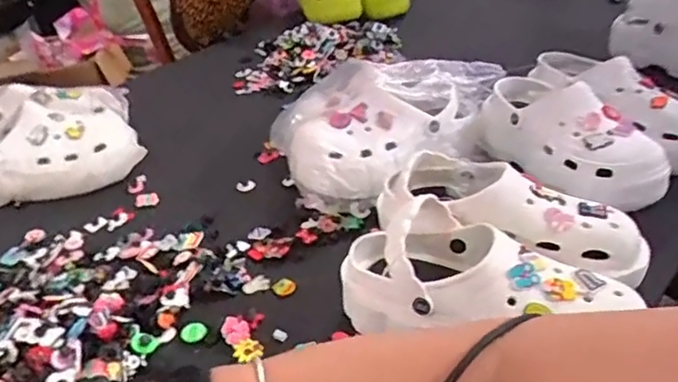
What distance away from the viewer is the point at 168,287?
61.9 centimetres

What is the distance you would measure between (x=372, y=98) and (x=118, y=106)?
0.429 m

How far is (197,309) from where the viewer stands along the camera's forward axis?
2.012 ft

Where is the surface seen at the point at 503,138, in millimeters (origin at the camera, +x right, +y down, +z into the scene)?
(214, -68, 759)

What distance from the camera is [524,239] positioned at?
558mm

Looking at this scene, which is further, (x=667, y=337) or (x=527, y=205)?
(x=527, y=205)

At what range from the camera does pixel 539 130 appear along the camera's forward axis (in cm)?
72.1

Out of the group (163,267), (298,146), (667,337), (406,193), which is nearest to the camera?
(667,337)

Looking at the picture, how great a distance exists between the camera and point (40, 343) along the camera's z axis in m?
0.560

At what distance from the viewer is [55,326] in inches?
22.57

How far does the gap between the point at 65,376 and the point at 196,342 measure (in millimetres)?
119

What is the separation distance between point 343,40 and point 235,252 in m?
0.595

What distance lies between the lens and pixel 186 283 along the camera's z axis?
24.56 inches

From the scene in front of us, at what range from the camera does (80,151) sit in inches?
31.29

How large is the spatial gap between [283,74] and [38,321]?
0.649 meters

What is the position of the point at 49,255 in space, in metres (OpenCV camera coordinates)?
(-0.349, 0.077, 0.705)

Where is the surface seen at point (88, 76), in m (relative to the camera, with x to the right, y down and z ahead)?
(-1.028, -0.469, 2.396)

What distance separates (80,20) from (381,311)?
2.265 m

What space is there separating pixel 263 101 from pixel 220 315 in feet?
1.738

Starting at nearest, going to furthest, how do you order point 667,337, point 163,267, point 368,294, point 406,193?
point 667,337 → point 368,294 → point 406,193 → point 163,267

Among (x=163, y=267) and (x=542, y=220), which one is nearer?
(x=542, y=220)

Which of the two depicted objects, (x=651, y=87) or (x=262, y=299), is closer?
(x=262, y=299)

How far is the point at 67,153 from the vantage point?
0.792 metres
